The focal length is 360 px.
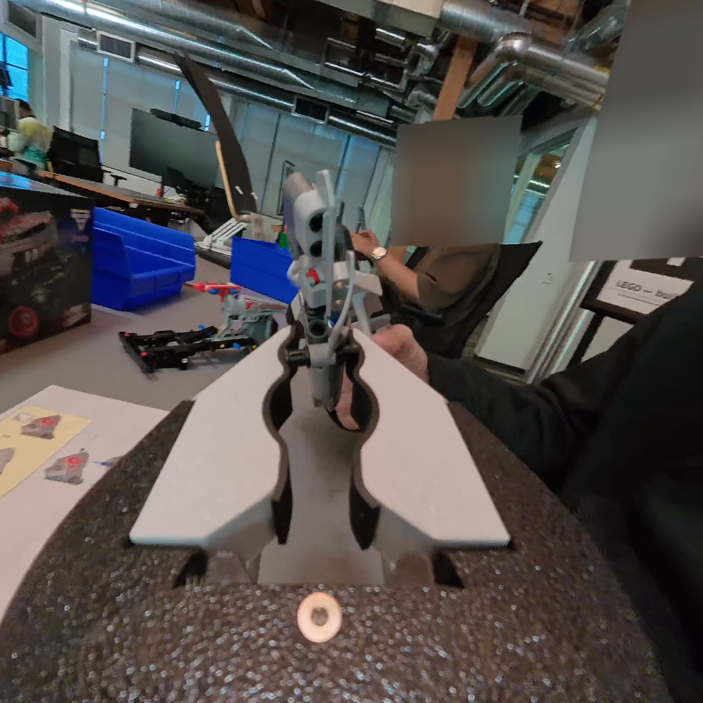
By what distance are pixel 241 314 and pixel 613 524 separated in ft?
1.259

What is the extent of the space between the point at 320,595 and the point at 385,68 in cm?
611.7

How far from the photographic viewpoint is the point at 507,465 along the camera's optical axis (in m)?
0.081

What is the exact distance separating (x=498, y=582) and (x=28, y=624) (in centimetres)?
7.1

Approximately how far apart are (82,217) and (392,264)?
3.158ft

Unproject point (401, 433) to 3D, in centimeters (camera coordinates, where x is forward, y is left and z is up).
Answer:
(8.7, -1.1, -2.0)

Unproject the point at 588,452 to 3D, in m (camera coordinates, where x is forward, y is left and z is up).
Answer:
(0.329, -0.203, -0.090)

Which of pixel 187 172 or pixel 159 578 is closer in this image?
pixel 159 578

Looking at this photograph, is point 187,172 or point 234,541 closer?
point 234,541

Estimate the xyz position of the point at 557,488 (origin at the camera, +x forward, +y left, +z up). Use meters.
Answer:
(0.390, -0.211, -0.146)

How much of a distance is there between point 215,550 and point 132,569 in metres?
0.013

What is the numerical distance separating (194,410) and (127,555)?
0.038 metres

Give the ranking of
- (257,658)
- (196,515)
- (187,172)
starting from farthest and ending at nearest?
(187,172), (196,515), (257,658)

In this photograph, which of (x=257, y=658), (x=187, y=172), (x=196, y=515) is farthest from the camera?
(x=187, y=172)

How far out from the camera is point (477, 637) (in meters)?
0.048

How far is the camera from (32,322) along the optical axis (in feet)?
1.057

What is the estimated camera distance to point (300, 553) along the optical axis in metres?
0.208

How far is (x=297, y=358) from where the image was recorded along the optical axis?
0.120 meters

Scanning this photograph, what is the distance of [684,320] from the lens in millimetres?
321

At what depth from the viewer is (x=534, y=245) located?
1.244 meters

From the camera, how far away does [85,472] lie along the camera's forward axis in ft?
0.684

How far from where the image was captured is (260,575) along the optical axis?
186 millimetres
